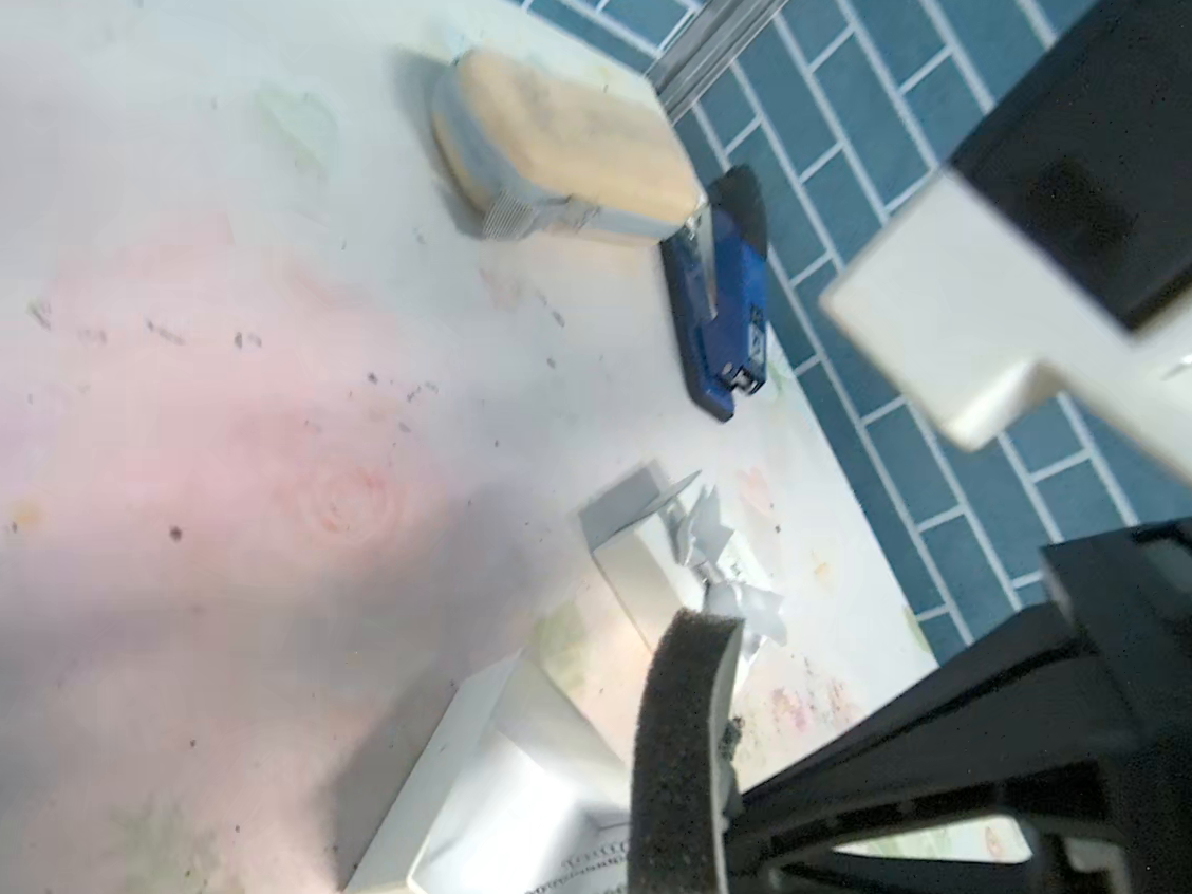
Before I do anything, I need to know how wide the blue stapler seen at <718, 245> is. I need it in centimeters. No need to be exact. 6
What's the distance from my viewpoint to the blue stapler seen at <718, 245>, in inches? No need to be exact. 17
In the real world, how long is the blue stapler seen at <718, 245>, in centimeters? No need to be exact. 15
